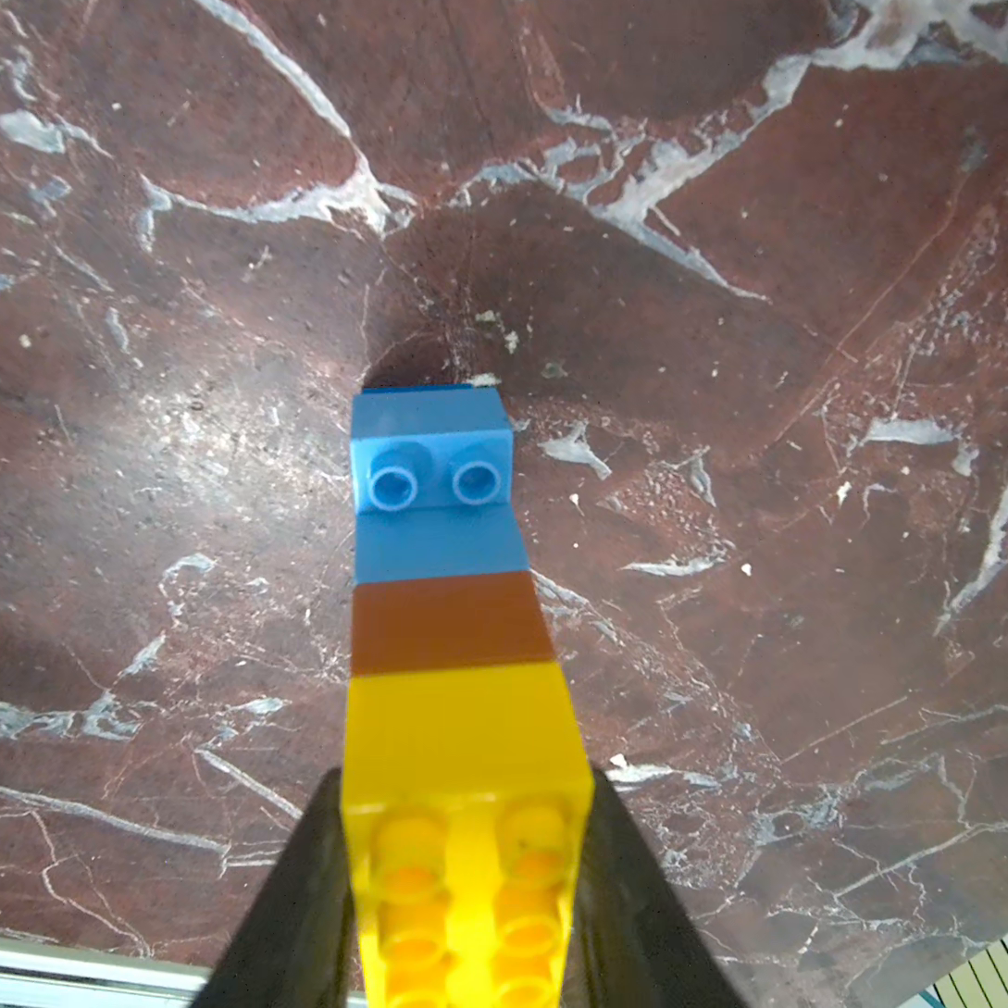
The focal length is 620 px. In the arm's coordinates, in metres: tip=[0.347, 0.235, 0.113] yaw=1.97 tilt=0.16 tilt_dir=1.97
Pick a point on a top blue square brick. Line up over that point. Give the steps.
Top blue square brick: at (429, 435)
Going straight down, the gripper lands at: (464, 798)
Gap right in the picture ~ 0.000 m
Gap up in the picture ~ 0.036 m
Picture right, in the arm's axes = (cos(yaw), sin(yaw)) = (cos(1.97), sin(1.97)) = (-0.389, 0.921)
Picture up, in the arm's axes = (-sin(yaw), cos(yaw)) = (-0.921, -0.389)
Move = gap right * picture right + gap up * picture up = 0.000 * (-0.389, 0.921) + 0.036 * (-0.921, -0.389) = (-0.033, -0.014) m
Goal = tip + move = (0.347, 0.235) + (-0.033, -0.014) = (0.314, 0.221) m
Distance to move = sqrt((-0.033)**2 + (-0.014)**2) = 0.036 m
Lined up to begin with (within 0.02 m)? 0.036 >= 0.02, so no
